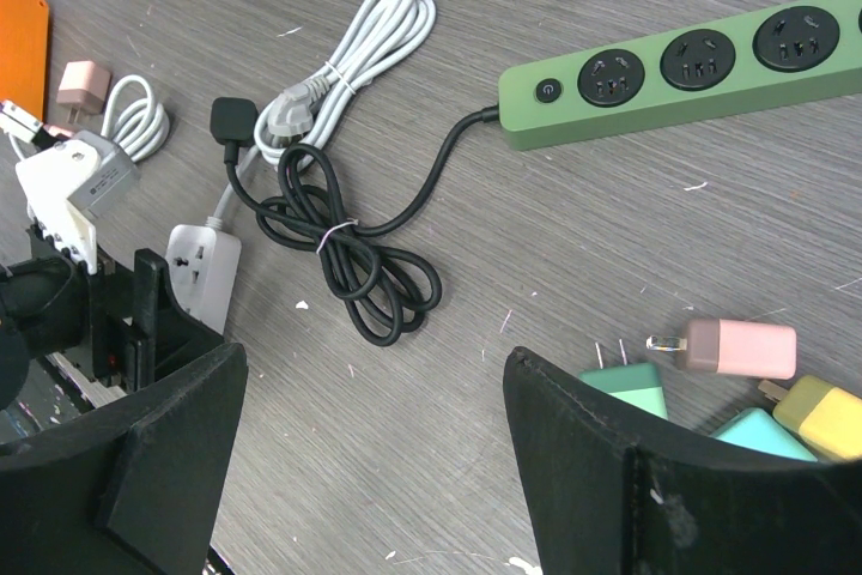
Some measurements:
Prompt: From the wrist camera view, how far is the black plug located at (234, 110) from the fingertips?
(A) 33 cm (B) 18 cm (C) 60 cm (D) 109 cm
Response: A

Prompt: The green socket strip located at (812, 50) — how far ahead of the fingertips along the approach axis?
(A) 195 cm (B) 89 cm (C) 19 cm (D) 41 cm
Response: C

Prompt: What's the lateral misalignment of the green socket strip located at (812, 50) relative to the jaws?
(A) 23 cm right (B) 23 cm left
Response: A

